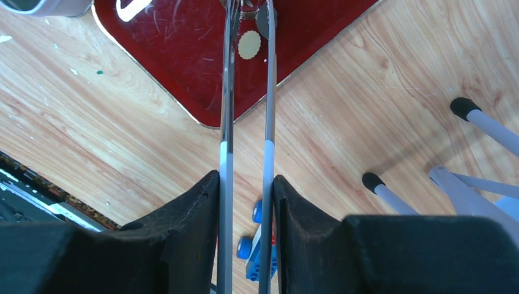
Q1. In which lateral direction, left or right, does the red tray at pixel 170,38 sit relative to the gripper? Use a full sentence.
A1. In the photo, the red tray at pixel 170,38 is found to the left of the gripper.

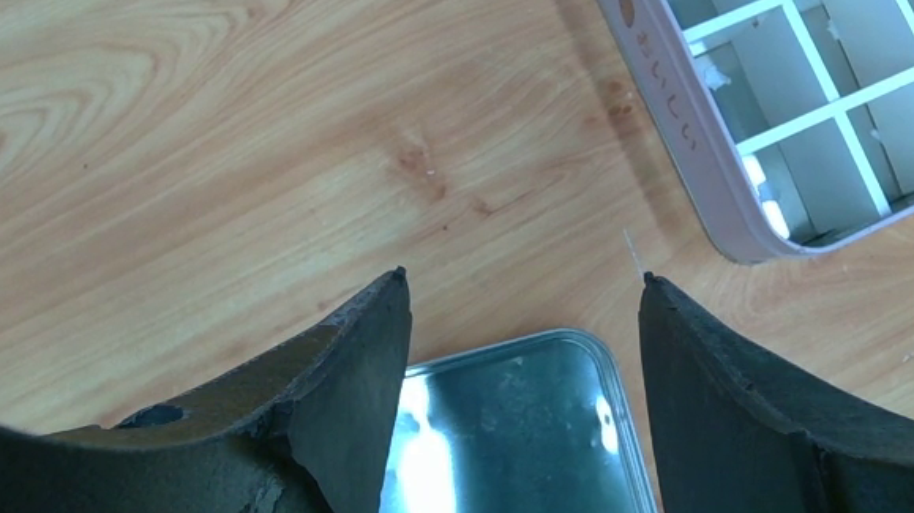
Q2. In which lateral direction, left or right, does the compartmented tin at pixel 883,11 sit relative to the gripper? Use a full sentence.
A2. In the photo, the compartmented tin at pixel 883,11 is found to the right of the gripper.

